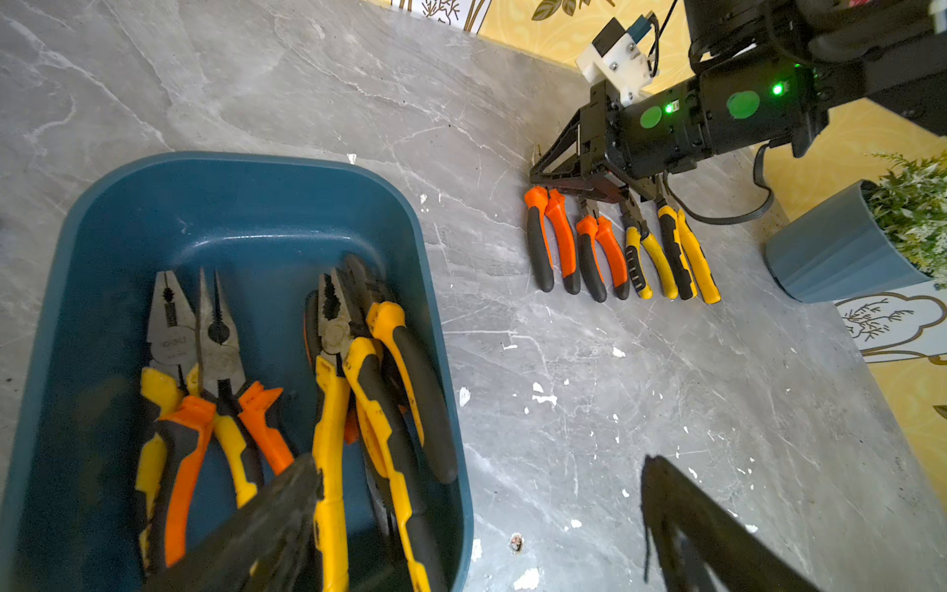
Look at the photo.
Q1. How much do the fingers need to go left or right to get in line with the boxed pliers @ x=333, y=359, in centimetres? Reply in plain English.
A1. To line the gripper up with the boxed pliers @ x=333, y=359, it needs to move 8.4 centimetres to the left.

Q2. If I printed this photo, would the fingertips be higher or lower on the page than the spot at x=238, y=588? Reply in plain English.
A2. In the photo, the fingertips appear higher than the spot at x=238, y=588.

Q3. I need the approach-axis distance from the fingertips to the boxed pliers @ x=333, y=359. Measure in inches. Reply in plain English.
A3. Only counting the approach direction, the boxed pliers @ x=333, y=359 is forward of the fingertip plane by 3.6 inches.

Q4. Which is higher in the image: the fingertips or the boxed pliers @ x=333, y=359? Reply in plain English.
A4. The boxed pliers @ x=333, y=359 is higher in the image.

